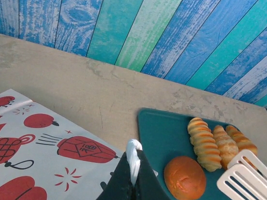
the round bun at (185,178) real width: 8.8 centimetres
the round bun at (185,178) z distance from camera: 38.7 centimetres
